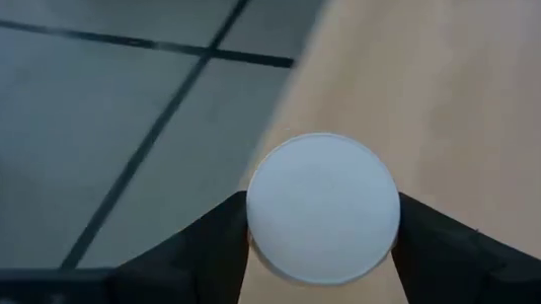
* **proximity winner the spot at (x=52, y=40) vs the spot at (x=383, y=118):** the spot at (x=383, y=118)
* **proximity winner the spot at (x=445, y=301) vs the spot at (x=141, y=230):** the spot at (x=445, y=301)
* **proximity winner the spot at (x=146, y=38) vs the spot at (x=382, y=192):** the spot at (x=382, y=192)
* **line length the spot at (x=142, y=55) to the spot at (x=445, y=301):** 2.23 m
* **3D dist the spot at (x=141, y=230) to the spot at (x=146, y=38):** 1.32 m
